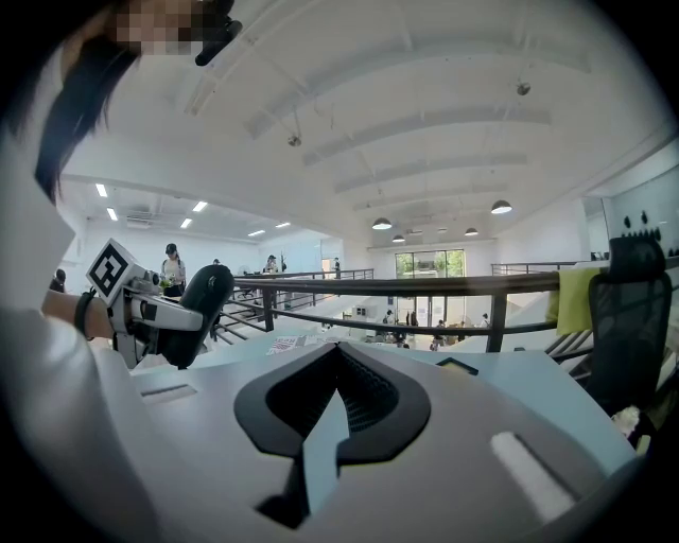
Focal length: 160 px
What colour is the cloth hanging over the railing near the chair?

Yellow-green

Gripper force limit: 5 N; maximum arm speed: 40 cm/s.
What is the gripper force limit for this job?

The gripper force limit is 5 N.

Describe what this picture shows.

A fisheye view of a bright, white-walled hall with a railing, a mesh office chair and people in the background, while a device with a square black-and-white marker is next to a dark rounded object on the left.

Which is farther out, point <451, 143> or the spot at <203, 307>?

point <451, 143>

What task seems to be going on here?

Handling a black object with a hand-held gripper

